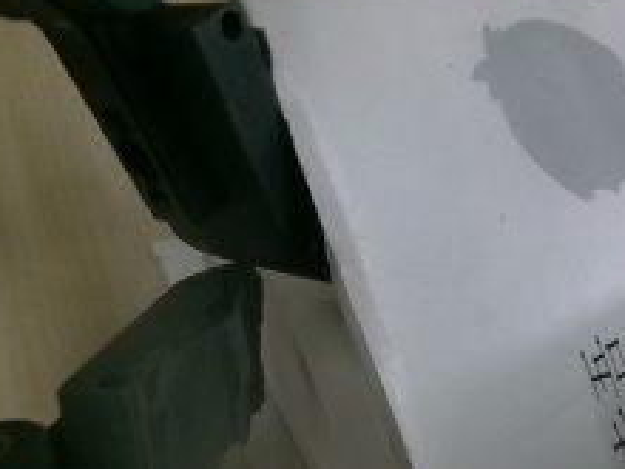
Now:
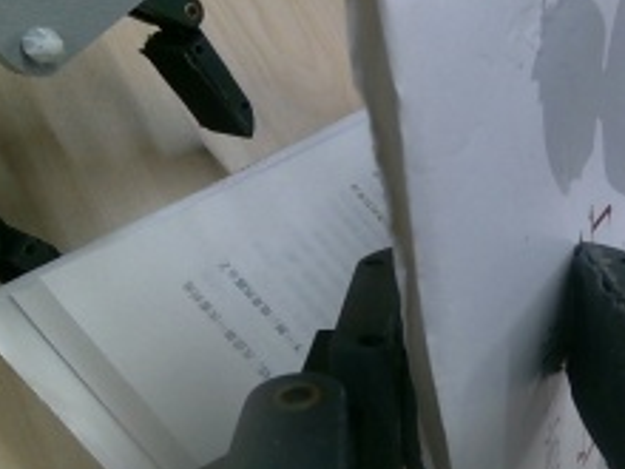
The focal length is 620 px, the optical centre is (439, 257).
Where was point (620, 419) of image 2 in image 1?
on the gripper
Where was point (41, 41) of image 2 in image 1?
moved
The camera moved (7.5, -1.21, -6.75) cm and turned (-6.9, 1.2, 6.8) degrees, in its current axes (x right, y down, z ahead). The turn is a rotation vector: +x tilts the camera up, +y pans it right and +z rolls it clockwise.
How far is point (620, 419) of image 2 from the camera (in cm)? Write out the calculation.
In image 1: it moves with the camera, so can't triangulate
Estimated depth ≈ 8.0 cm
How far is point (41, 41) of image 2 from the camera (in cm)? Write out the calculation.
In image 1: it moved, so can't triangulate
Estimated depth ≈ 11.0 cm
